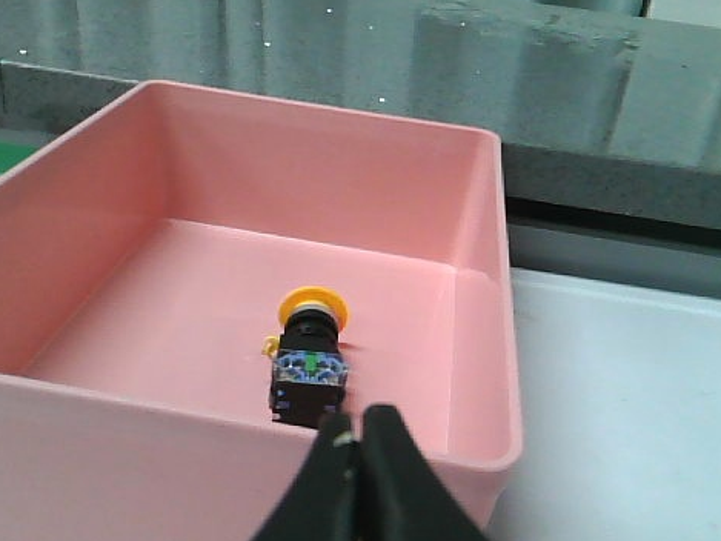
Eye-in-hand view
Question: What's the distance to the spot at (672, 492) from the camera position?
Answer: 14.5 inches

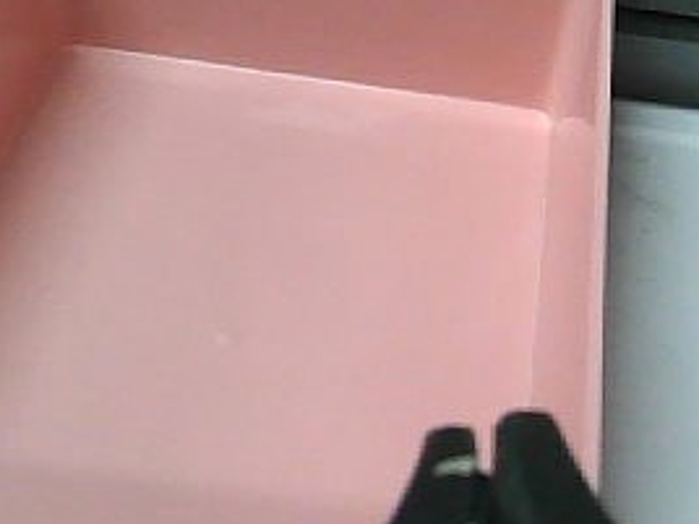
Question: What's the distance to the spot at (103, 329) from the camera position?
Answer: 18.3 inches

